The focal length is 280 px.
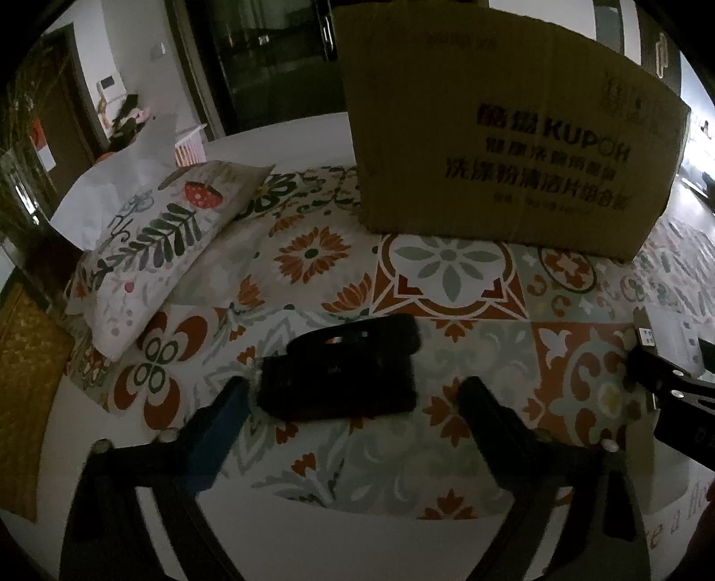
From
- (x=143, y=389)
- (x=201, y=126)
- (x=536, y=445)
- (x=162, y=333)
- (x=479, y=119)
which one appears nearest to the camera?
(x=536, y=445)

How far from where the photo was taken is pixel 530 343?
0.401 ft

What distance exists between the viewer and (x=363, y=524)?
8.5cm

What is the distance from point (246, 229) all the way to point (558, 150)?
0.781 feet

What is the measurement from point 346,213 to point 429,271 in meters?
0.088

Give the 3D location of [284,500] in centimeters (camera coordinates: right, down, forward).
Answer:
(-3.1, 8.6, 9.5)

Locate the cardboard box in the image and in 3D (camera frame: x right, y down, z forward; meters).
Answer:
(504,134), at (0.077, -0.087, 0.106)

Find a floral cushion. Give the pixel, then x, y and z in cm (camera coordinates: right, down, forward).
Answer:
(156,242), at (-14.4, -4.5, 15.9)

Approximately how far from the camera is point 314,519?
89 millimetres

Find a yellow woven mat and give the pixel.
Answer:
(27, 385)

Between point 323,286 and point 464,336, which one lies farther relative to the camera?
point 323,286

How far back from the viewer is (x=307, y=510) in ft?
0.300

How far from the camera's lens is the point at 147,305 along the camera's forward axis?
0.151m

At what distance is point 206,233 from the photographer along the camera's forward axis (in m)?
0.195

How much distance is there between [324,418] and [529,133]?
17.3cm

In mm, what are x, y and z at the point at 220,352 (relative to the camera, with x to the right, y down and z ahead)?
(-79, 29, 147)

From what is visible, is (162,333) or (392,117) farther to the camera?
(162,333)

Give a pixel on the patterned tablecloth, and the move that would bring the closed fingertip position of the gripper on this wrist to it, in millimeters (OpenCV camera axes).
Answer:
[446,277], offset (55, -50, 26)

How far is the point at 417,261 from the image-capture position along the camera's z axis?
0.551ft

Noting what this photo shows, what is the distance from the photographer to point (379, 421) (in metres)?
0.113

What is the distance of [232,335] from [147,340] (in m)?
0.082
